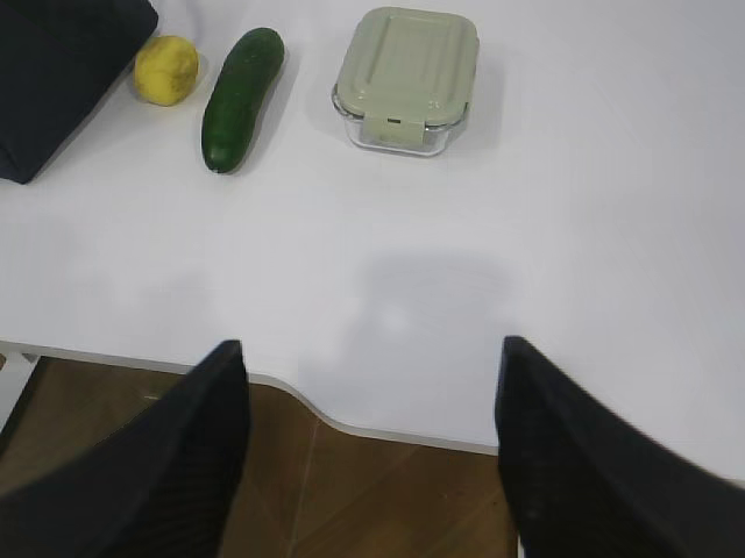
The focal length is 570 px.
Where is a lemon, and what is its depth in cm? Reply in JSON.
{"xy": [167, 64], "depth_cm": 48.0}
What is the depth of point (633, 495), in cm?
6.7
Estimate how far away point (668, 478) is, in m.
0.071
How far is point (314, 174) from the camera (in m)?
0.461
